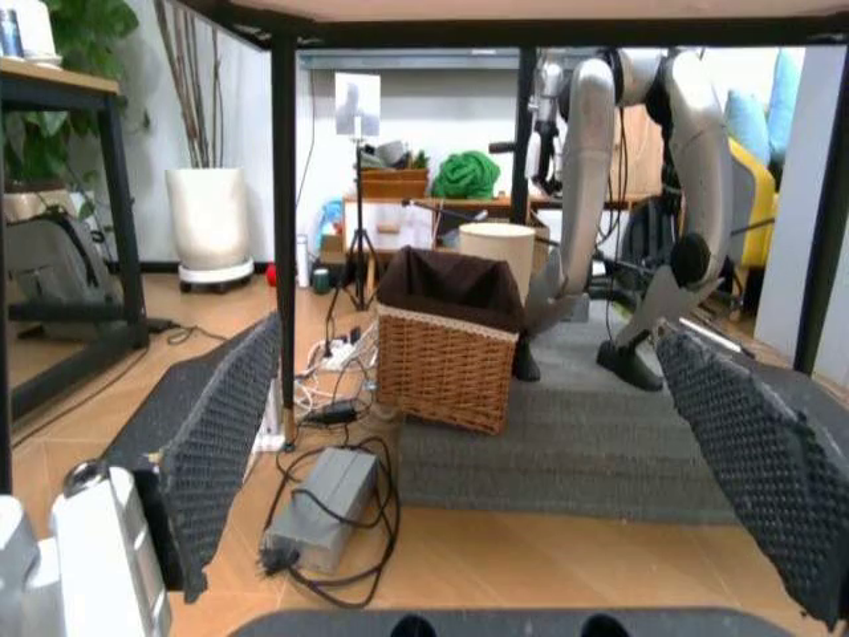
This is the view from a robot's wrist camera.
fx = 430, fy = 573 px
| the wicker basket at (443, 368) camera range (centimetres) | 93 |
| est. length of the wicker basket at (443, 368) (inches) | 11 |
